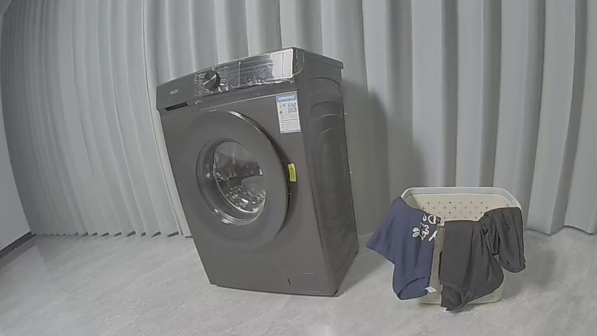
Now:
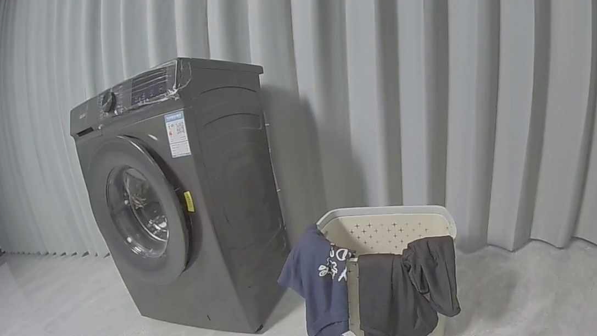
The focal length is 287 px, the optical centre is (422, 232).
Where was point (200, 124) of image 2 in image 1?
[308, 106]
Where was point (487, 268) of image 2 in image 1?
[529, 247]
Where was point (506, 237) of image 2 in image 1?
[544, 223]
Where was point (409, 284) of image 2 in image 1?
[485, 246]
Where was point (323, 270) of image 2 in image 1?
[416, 232]
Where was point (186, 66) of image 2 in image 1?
[299, 55]
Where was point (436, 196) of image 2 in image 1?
[487, 183]
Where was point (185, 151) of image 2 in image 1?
[295, 128]
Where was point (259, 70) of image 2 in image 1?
[340, 65]
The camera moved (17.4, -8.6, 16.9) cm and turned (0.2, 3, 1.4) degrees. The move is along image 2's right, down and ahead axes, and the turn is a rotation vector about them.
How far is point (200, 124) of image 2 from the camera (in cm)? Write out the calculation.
In image 1: (308, 106)
Lens distortion: too large to triangulate
Estimated depth ≈ 58.7 cm
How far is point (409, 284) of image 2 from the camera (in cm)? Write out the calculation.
In image 1: (485, 246)
Lens distortion: small
Corrected for the turn = (485, 246) rotated by (-0.2, -3, -1.4) degrees = (470, 246)
Disparity in x = 470 - 409 = 61 px
Pixels from centre = 470 - 422 = 48 px
Depth = (focal length · move right - pixels from centre · move ahead) / disparity = (287 · 17.4 - 48 · 16.9) / 61 = (4993.8 - 811.2) / 61 = 4182.6 / 61 = 68.6 cm
